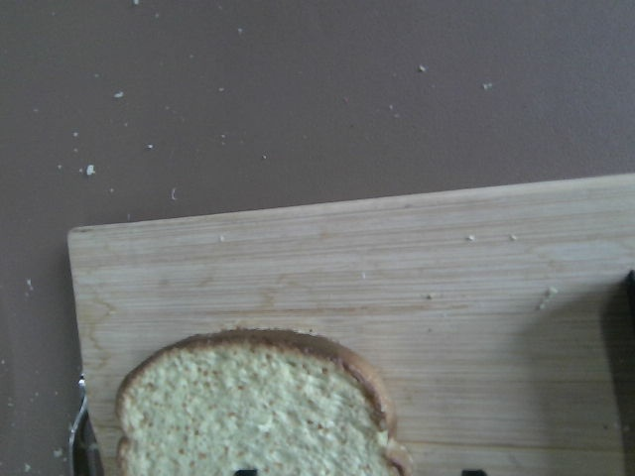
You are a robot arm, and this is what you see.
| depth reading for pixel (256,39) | 19.0 cm |
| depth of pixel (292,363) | 15.5 cm |
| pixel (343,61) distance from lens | 18.1 cm |
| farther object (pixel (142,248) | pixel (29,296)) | pixel (29,296) |
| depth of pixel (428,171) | 17.4 cm |
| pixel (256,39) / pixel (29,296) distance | 16.6 cm |
